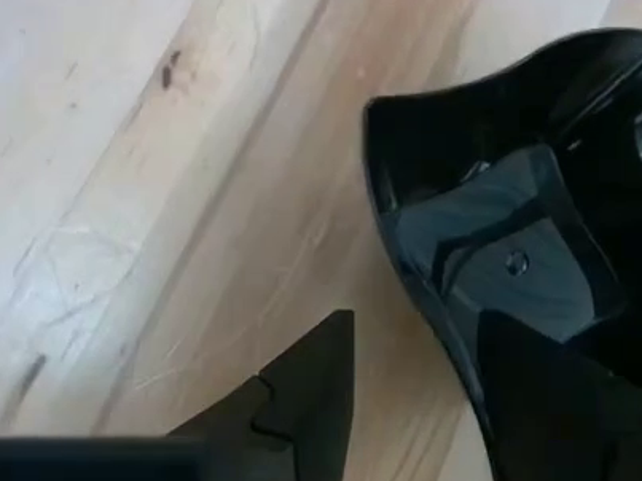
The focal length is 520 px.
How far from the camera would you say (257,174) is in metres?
0.130

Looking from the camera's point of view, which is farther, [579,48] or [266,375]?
[579,48]

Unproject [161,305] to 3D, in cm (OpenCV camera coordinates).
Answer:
(-3.6, 1.5, 12.1)

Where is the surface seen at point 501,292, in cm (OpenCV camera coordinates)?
(4.3, 1.2, 11.9)

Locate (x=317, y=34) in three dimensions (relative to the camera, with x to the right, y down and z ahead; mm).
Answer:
(-1, -55, 139)

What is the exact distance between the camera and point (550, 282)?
0.398 ft

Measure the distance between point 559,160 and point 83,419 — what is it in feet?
0.406

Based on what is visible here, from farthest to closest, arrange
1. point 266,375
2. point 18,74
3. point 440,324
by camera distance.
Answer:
point 18,74
point 440,324
point 266,375

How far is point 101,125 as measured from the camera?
126mm

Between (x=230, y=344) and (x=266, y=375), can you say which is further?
(x=230, y=344)

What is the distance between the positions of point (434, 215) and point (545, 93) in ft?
0.130

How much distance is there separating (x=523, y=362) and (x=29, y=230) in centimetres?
10.6

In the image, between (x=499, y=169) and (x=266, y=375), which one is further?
(x=499, y=169)

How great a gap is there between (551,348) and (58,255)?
104 millimetres

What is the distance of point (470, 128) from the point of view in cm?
11.6

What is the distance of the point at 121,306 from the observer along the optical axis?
0.119 m

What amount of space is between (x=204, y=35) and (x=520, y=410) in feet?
0.372

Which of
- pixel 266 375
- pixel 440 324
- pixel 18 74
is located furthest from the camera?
pixel 18 74

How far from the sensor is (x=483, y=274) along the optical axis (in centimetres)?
11.8

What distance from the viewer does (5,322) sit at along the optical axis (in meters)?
0.115

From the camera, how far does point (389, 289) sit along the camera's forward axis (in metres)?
0.130

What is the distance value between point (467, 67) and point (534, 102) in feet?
0.115

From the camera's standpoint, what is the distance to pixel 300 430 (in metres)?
0.060
